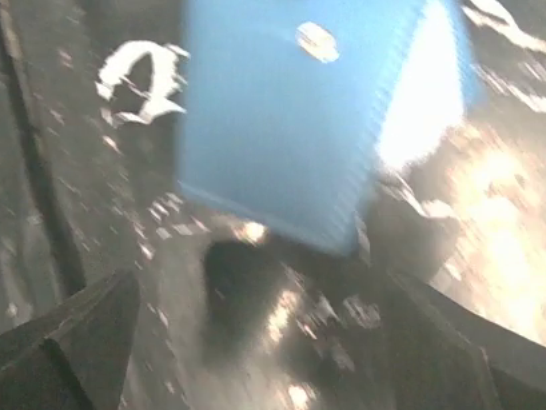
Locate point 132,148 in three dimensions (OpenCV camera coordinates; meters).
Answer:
(-0.048, -0.019, 0.199)

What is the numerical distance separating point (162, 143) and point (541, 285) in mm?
129

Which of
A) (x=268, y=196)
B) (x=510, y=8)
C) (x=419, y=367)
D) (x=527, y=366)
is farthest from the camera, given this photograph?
(x=510, y=8)

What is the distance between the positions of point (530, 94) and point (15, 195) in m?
0.18

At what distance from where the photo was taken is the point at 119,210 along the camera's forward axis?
202 mm

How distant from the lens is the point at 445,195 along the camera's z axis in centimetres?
18.1

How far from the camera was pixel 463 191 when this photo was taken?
180mm

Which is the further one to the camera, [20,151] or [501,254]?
[20,151]

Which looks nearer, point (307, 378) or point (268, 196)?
point (268, 196)

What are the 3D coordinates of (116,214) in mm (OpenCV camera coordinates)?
(-55, 3, 203)

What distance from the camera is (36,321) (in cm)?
10.5

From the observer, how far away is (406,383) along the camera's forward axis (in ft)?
0.40

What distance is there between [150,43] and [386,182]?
3.64 inches

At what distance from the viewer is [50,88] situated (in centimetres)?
20.8

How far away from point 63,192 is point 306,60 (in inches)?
4.22

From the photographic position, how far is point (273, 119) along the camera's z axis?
15.3cm

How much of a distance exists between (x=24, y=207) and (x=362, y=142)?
0.433 ft

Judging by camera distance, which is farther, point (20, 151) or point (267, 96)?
point (20, 151)

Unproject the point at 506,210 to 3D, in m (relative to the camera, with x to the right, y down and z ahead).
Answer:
(0.071, 0.002, 0.178)

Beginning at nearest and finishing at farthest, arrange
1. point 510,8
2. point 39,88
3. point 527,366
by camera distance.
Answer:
point 527,366
point 510,8
point 39,88

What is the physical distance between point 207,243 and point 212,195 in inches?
1.57

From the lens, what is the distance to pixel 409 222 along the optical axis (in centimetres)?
18.3

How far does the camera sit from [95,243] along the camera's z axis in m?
0.21
